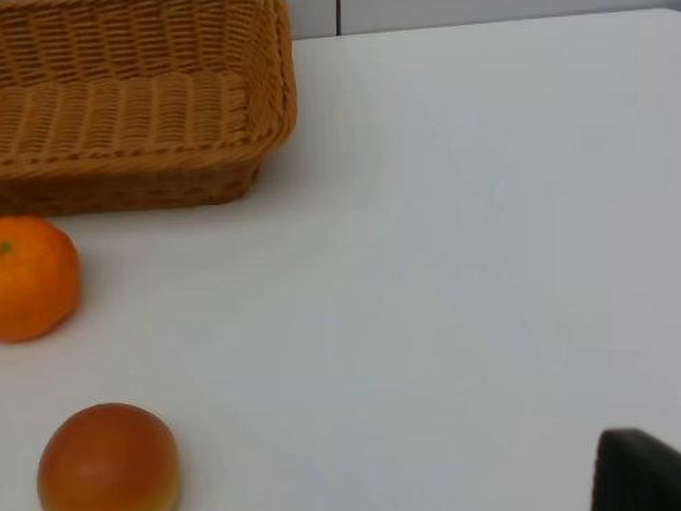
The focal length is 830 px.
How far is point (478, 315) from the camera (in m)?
0.45
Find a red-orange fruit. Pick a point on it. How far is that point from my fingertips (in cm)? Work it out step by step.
Where the fingertips would meet: pixel (283, 482), depth: about 12.0 cm
Red-orange fruit: pixel (108, 472), depth: about 35.6 cm
Ahead = object depth - fingertip depth = 35.6 - 12.0 = 23.6 cm
Right of the fingertips: about -6.5 cm
Down from the fingertips: about 5.6 cm
Straight-line distance = sqrt(ahead^2 + right^2 + down^2) = sqrt(23.6^2 + (-6.5)^2 + 5.6^2) = 25.1 cm
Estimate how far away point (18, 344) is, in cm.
46.5
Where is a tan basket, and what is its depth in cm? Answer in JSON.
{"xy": [58, 104], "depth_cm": 58.5}
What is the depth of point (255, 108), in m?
0.55
